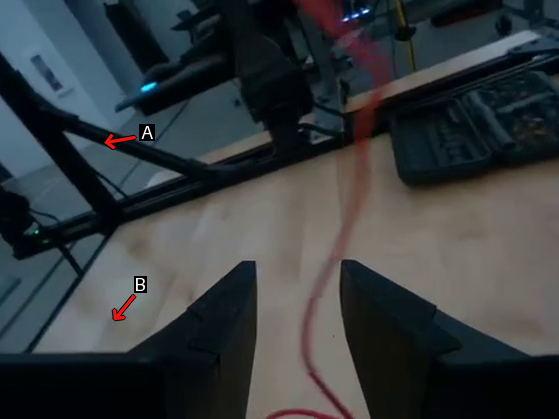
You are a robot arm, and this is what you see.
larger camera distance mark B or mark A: mark A
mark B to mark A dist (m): 0.30
